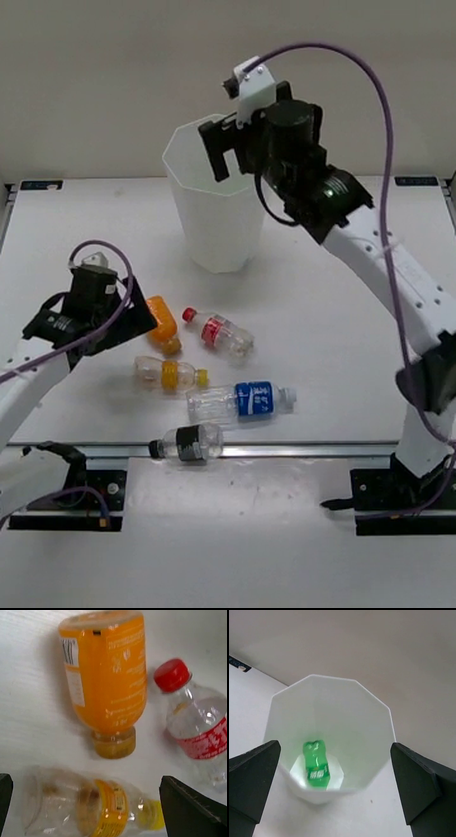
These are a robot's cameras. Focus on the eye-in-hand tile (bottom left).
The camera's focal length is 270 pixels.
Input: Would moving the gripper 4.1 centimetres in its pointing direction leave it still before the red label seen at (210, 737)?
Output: yes
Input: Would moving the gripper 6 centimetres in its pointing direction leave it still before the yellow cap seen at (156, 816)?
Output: no
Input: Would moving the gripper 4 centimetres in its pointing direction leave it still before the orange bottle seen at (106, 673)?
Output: yes
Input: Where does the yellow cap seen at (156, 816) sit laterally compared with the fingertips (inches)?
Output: 2.7 inches to the right
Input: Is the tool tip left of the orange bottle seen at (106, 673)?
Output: yes
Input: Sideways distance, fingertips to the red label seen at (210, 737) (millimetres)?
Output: 112 millimetres to the right
